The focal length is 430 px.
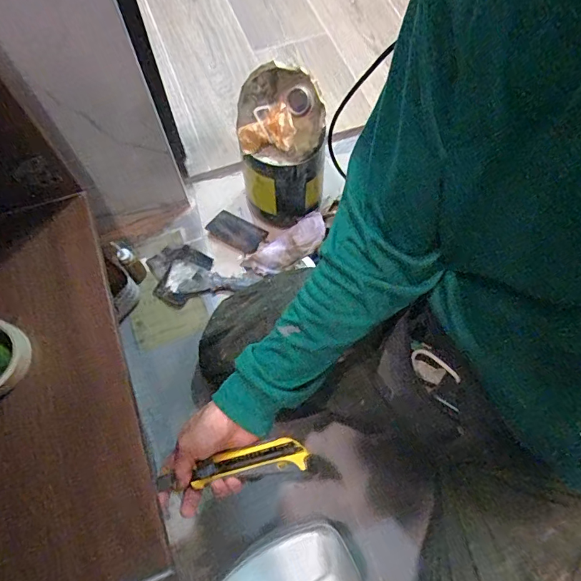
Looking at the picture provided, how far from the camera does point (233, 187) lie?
953 millimetres

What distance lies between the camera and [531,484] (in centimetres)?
45.8

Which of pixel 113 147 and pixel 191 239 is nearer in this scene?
pixel 113 147

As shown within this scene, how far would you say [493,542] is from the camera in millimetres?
459

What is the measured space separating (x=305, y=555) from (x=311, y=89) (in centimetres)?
65.7

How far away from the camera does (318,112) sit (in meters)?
0.677

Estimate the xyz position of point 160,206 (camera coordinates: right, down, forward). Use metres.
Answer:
(-0.277, -0.179, 0.908)

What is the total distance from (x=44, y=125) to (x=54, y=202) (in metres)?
0.114

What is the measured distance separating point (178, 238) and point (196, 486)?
543 millimetres

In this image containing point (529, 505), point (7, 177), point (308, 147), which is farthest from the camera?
point (308, 147)

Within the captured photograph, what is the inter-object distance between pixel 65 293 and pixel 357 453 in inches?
21.89

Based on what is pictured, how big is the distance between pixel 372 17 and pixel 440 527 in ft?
4.114

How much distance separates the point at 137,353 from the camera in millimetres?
796

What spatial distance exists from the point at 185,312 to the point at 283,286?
0.284 metres

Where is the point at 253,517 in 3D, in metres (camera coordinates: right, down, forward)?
(-0.059, 0.368, 0.691)

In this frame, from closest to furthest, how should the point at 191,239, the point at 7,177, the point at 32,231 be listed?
the point at 7,177
the point at 32,231
the point at 191,239

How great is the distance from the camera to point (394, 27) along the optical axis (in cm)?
118.5

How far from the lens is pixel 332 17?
1.205 metres

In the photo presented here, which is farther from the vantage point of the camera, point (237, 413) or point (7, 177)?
point (7, 177)

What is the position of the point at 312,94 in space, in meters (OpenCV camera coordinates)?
(0.035, -0.316, 0.686)

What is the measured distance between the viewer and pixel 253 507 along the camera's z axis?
0.697m

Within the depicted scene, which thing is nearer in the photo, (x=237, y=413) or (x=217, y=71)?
(x=237, y=413)

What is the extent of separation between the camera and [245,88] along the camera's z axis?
720mm
